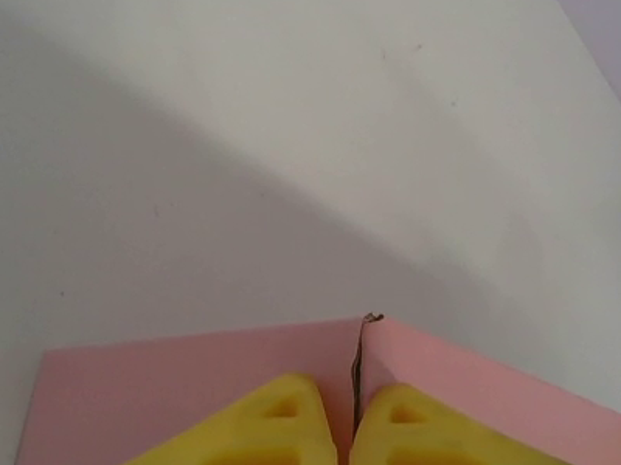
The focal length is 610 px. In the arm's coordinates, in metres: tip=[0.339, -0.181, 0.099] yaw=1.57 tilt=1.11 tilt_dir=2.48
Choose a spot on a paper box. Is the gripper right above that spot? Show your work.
Paper box: pixel (128, 413)
Where the gripper would land: (69, 405)
Offset right in the image: about -0.007 m (measured parallel to the ground, though from here the point appears right of the landing spot)
Offset up in the image: about -0.001 m
Image right, in the arm's axes = (cos(yaw), sin(yaw)) = (cos(1.57), sin(1.57)) = (0.001, 1.000)
Image up, in the arm's axes = (-sin(yaw), cos(yaw)) = (-1.000, 0.001)
Move = offset right * image right + offset up * image up = -0.007 * (0.001, 1.000) + (-0.001) * (-1.000, 0.001) = (0.001, -0.007) m
Goal = tip + move = (0.339, -0.181) + (0.001, -0.007) = (0.340, -0.188) m
Length of the move = sqrt(0.001^2 + (-0.007)^2) = 0.007 m
Lined up (within 0.02 m)? 0.007 < 0.02, so yes
